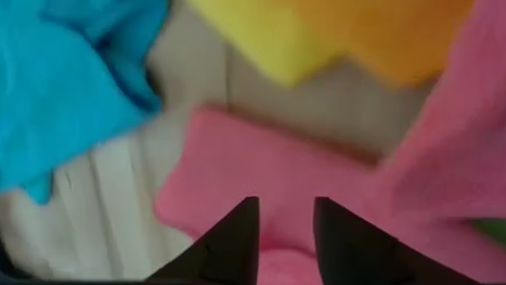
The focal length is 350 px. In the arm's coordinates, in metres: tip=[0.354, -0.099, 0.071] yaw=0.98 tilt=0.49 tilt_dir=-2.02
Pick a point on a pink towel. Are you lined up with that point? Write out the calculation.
Pink towel: at (498, 156)
Going straight down, the gripper lands at: (355, 136)
Offset right in the image ≈ 0.057 m
Offset up in the image ≈ 0.008 m (measured parallel to the ground, though from here the point appears below the landing spot)
Image right, in the arm's axes = (cos(yaw), sin(yaw)) = (cos(0.98), sin(0.98)) = (0.557, 0.830)
Image up, in the arm's axes = (-sin(yaw), cos(yaw)) = (-0.830, 0.557)
Move = offset right * image right + offset up * image up = 0.057 * (0.557, 0.830) + 0.008 * (-0.830, 0.557) = (0.025, 0.052) m
New position = tip + move = (0.354, -0.099) + (0.025, 0.052) = (0.379, -0.047) m
Distance to move = sqrt(0.025^2 + 0.052^2) = 0.058 m
Lined up (within 0.02 m)? 0.058 >= 0.02, so no
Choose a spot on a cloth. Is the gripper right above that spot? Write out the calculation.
Cloth: at (258, 23)
Going straight down, the gripper lands at: (355, 136)
Offset right in the image ≈ -0.041 m
Offset up in the image ≈ 0.052 m
Image right, in the arm's axes = (cos(yaw), sin(yaw)) = (cos(0.98), sin(0.98)) = (0.557, 0.830)
Image up, in the arm's axes = (-sin(yaw), cos(yaw)) = (-0.830, 0.557)
Move = offset right * image right + offset up * image up = -0.041 * (0.557, 0.830) + 0.052 * (-0.830, 0.557) = (-0.066, -0.005) m
New position = tip + move = (0.354, -0.099) + (-0.066, -0.005) = (0.288, -0.104) m
Distance to move = sqrt((-0.066)^2 + (-0.005)^2) = 0.066 m
Lined up (within 0.02 m)? 0.066 >= 0.02, so no
